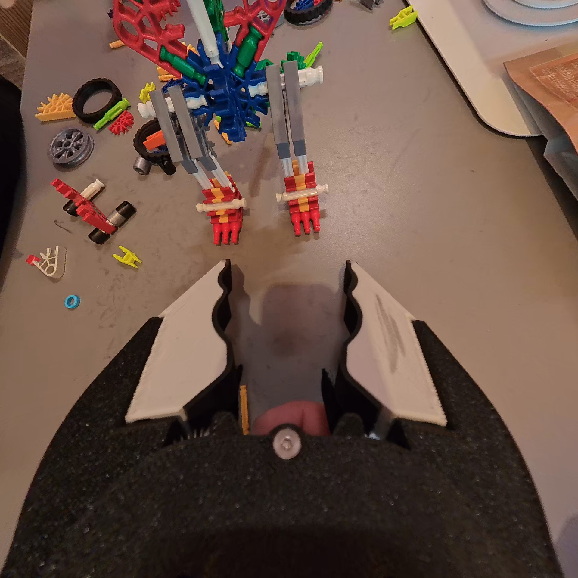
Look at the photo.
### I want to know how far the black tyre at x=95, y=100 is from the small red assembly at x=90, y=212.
Approximately 143 mm

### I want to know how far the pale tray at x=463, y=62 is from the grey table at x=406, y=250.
Approximately 147 mm

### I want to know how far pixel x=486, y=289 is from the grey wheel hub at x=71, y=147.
Approximately 329 mm

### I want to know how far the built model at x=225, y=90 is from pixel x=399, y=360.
Approximately 122 mm

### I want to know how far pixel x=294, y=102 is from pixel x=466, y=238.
Approximately 123 mm

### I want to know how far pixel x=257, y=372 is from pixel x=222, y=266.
Approximately 67 mm

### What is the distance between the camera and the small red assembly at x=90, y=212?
Approximately 167 mm

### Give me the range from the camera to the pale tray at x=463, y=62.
Approximately 172 mm

